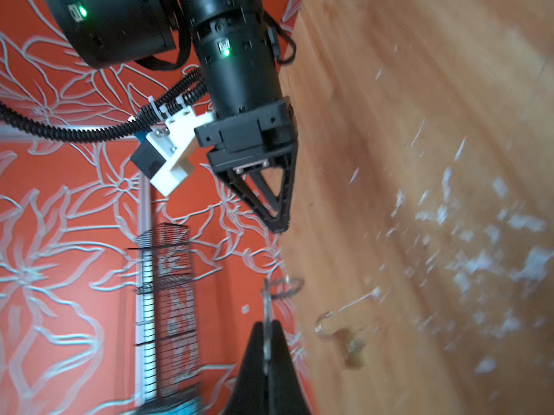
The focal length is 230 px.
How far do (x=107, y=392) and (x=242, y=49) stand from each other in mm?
699

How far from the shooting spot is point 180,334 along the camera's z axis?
0.594 meters

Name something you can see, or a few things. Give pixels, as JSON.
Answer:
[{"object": "thin metal key", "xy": [265, 305]}]

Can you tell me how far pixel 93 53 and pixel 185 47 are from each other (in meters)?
0.059

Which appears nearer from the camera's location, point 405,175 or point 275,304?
point 405,175

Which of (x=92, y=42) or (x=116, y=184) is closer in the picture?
(x=92, y=42)

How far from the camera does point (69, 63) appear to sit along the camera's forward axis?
0.536m

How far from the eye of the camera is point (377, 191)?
13.75 inches

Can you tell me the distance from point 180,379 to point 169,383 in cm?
2.6

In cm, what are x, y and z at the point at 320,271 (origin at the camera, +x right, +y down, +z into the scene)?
(9.5, 13.2, 52.4)

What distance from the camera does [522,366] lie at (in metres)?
0.219

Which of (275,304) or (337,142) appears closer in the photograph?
(337,142)

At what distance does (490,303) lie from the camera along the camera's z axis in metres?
0.235

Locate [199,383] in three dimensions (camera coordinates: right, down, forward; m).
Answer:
(-0.191, 0.405, 0.579)

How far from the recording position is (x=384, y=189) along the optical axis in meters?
0.335

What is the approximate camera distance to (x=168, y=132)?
197 millimetres

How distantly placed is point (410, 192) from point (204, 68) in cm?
26.9

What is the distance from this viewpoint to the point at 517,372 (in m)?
0.223
